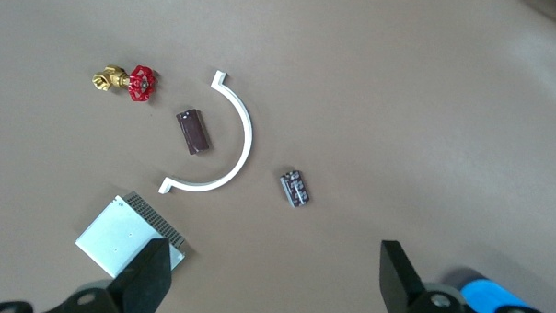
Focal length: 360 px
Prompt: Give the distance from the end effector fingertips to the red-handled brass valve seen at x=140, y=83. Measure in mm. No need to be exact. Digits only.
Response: 398

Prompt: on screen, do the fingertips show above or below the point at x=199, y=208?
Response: Below

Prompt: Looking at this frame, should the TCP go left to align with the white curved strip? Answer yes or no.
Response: Yes

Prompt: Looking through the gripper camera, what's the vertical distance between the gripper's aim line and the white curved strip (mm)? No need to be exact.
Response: up by 86

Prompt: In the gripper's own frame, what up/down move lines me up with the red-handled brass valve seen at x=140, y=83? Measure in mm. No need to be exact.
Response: up by 90

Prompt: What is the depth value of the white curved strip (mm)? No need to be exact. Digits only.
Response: 500

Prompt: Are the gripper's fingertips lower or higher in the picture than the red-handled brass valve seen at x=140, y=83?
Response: Lower

